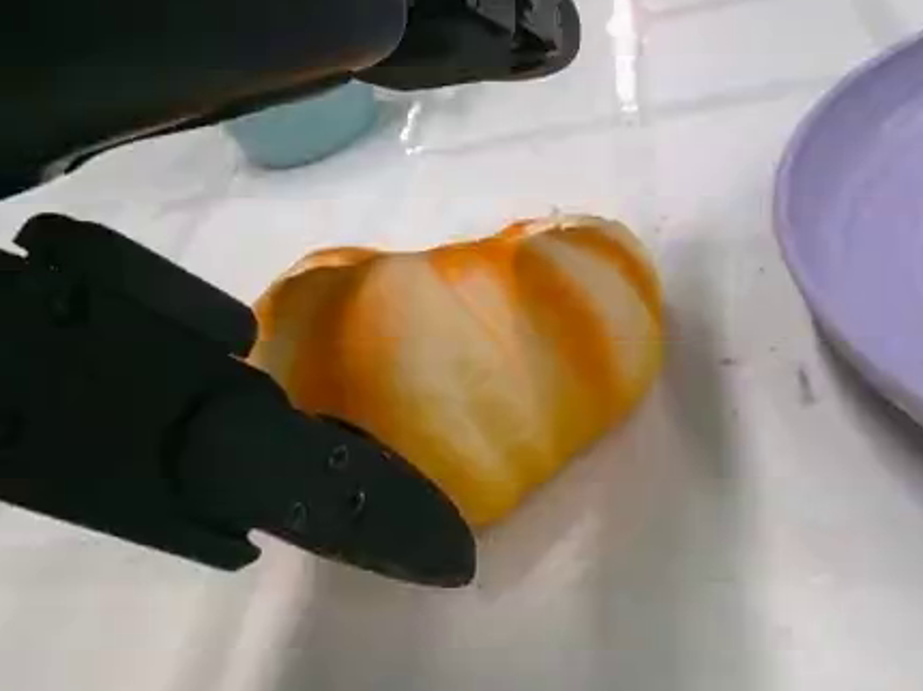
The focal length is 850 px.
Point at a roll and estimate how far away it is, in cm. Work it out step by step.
Pixel: (473, 361)
Endpoints: (444, 246), (484, 526)
Size in pixels = √((484 − 444)² + (526 − 246)²) = 283 px
True size ≈ 5.8 cm
Distance from the camera = focal length × true size ÷ size in pixels = 850 × 5.8 ÷ 283 = 17.4 cm
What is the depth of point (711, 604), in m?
0.150
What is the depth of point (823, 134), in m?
0.212
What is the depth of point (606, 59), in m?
0.364
